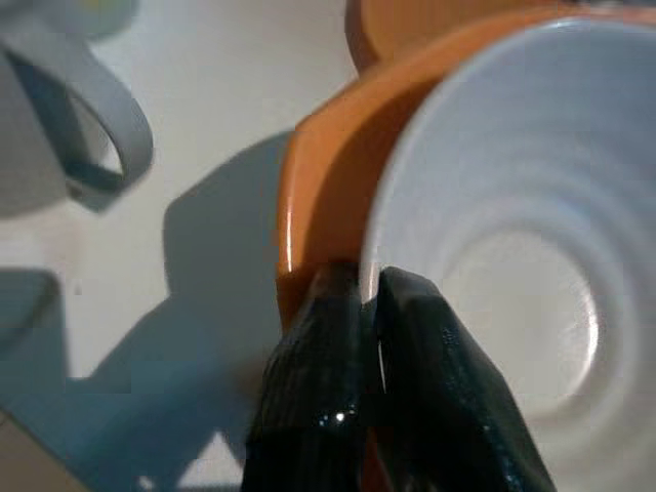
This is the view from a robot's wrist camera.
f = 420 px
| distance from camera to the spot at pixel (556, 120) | 5 inches |
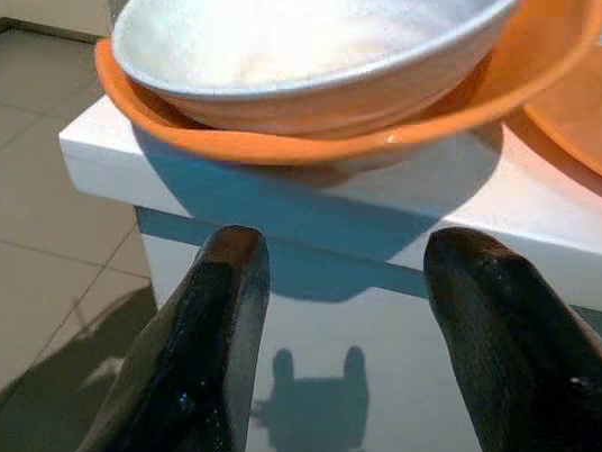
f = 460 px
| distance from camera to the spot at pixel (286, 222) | 8 inches |
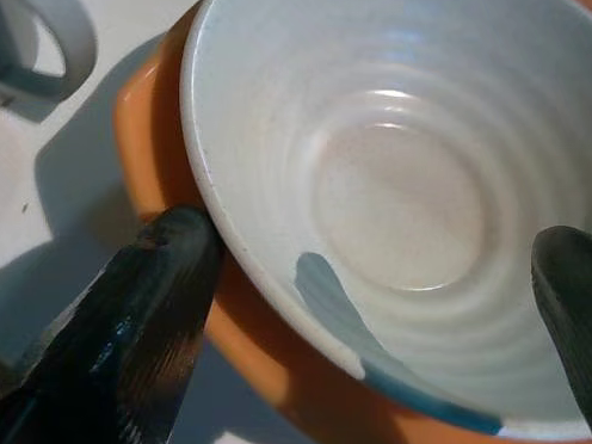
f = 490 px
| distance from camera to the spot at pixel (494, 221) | 7 inches |
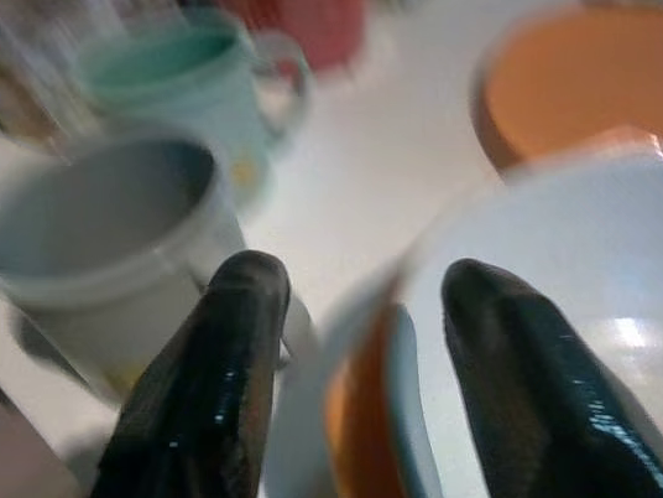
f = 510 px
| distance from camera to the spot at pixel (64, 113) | 12 inches |
